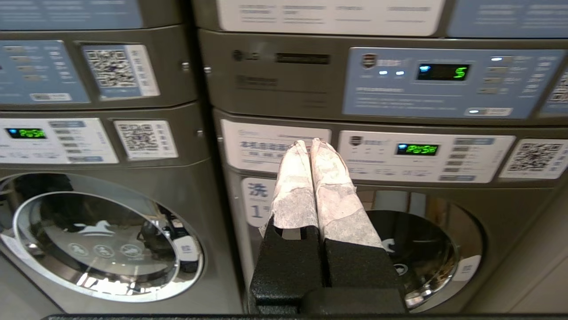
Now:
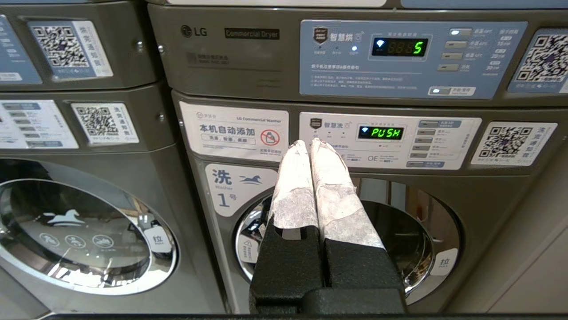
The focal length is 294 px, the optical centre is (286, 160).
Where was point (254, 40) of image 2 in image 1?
[304, 64]
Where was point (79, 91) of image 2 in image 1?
[123, 110]
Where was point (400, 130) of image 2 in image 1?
[436, 146]
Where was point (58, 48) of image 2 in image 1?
[109, 70]
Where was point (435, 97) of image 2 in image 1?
[472, 117]
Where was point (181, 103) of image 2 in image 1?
[223, 121]
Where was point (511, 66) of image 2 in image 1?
[547, 89]
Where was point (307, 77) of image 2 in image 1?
[352, 98]
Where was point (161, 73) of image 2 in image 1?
[203, 92]
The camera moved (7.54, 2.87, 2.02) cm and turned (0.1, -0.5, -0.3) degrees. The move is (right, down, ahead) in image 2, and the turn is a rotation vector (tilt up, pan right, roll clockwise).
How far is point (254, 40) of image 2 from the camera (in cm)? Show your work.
Same point in image 1: (304, 64)
Lens distortion: small
With the camera's turn undone = (304, 64) rotated by (-0.1, 0.5, 0.3) degrees = (307, 65)
Parallax in x = 307 - 254 = 53 px
Pixels from centre = 307 - 286 = 21 px
Depth = (focal length * move right - pixels from centre * move ahead) / parallax = (294 * 7.54 - 21 * 2.02) / 53 = (2216.76 - 42.42) / 53 = 2174.34 / 53 = 41.0 cm
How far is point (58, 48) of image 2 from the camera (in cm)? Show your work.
Same point in image 1: (109, 70)
Lens distortion: small
With the camera's turn undone = (109, 70) rotated by (-0.1, 0.5, 0.3) degrees = (113, 70)
Parallax in x = 113 - 58 = 55 px
Pixels from centre = 113 - 286 = -173 px
Depth = (focal length * move right - pixels from centre * move ahead) / parallax = (294 * 7.54 - (-173) * 2.02) / 55 = (2216.76 - (-349.46)) / 55 = 2566.22 / 55 = 46.7 cm
